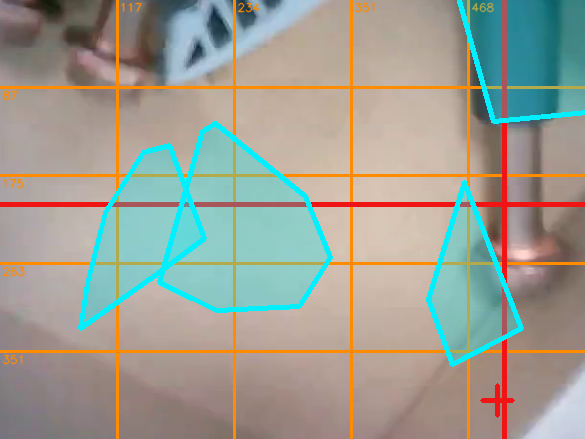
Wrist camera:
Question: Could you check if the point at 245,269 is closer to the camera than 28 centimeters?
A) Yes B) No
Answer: A

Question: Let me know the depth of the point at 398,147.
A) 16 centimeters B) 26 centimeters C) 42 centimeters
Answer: A

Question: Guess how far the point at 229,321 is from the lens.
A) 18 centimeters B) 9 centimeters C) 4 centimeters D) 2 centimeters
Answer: A

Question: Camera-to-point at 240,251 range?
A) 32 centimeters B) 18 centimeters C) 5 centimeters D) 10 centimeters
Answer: B

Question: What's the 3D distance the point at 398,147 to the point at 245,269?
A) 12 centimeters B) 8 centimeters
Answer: B

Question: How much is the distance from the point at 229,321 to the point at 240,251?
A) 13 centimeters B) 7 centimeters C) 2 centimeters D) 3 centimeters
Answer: D

